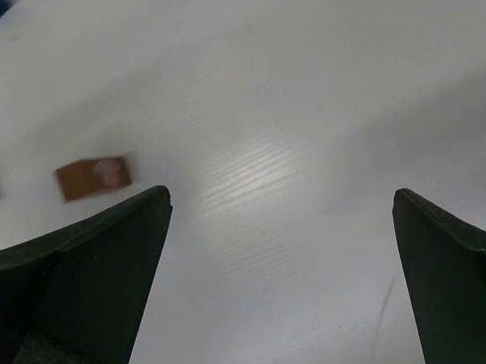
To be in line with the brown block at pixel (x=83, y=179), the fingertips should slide 16.8 centimetres to the left.
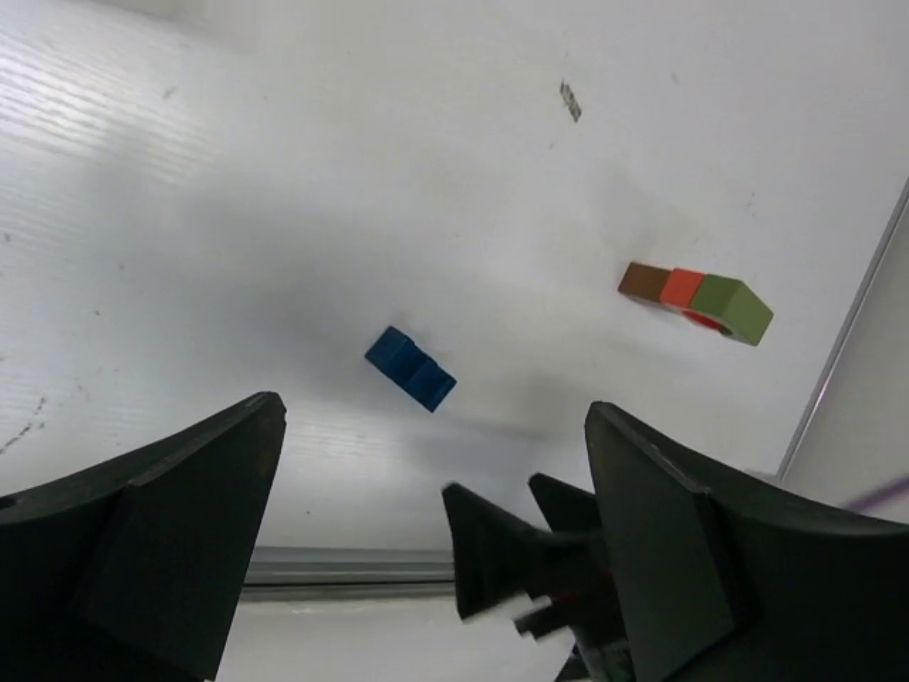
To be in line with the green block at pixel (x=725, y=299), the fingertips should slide 20.1 centimetres to the right.
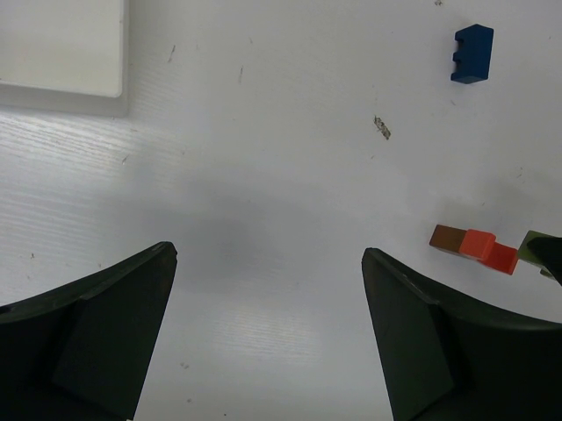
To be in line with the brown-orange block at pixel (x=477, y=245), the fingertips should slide 22.0 centimetres to the right.
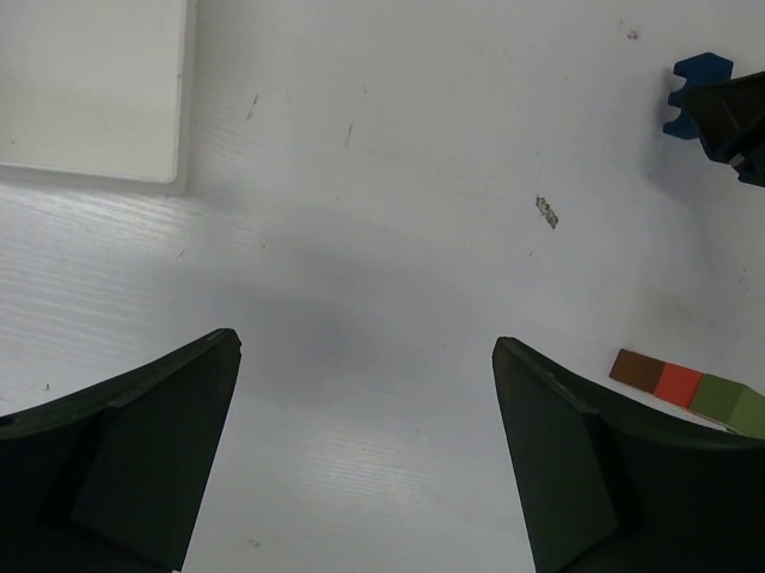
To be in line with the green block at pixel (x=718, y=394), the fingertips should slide 24.3 centimetres to the right.
